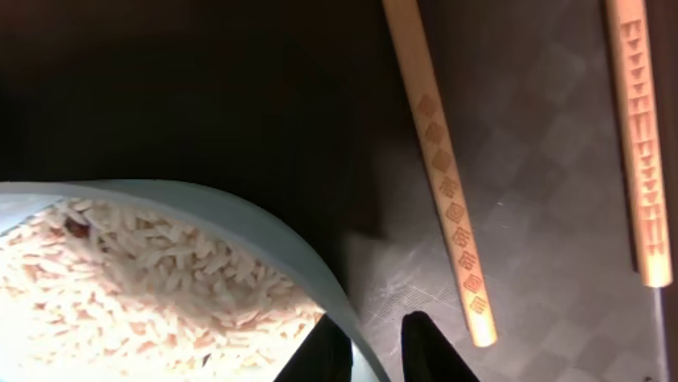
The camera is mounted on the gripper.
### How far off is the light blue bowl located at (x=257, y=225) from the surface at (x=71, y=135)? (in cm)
They're about 5.2 cm apart.

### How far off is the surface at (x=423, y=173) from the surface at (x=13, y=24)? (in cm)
They're about 10.2 cm apart.

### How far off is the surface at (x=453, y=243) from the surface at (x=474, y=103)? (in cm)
They're about 3.6 cm apart.

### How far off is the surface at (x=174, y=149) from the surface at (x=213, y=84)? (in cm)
They're about 1.9 cm apart.

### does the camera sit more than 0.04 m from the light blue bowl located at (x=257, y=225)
Yes

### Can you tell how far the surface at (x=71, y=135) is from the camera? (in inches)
It's 4.3 in away.

